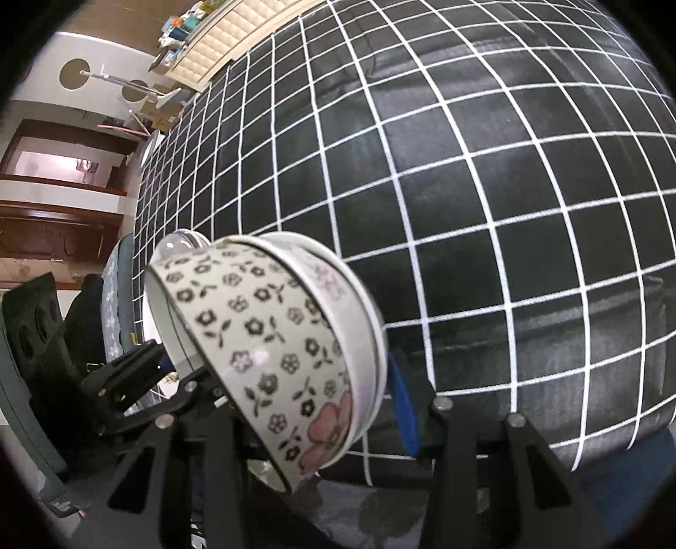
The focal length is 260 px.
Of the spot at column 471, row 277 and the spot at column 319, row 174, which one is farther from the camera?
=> The spot at column 319, row 174 sits farther back.
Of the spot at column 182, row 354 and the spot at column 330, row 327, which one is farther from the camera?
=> The spot at column 182, row 354 sits farther back.
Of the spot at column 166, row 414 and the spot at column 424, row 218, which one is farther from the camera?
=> The spot at column 424, row 218 sits farther back.
